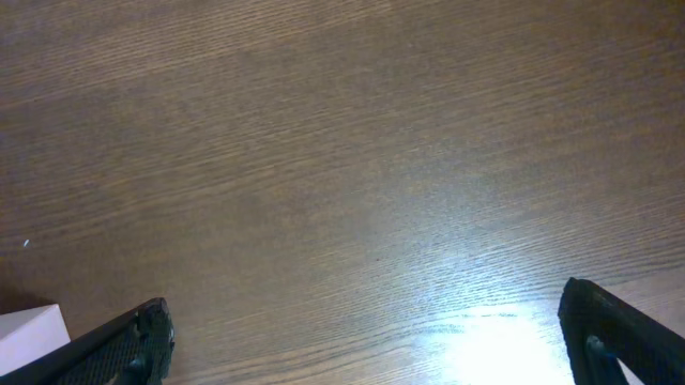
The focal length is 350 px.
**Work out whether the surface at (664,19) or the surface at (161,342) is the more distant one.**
the surface at (664,19)

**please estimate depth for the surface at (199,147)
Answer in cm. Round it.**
roughly 26 cm

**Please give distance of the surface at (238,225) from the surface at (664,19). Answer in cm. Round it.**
roughly 38 cm

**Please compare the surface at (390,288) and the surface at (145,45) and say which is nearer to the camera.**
the surface at (145,45)

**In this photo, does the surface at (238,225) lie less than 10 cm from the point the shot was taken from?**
no

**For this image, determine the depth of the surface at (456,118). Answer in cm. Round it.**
roughly 28 cm

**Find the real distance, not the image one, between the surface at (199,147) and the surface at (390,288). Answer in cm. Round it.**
roughly 19 cm

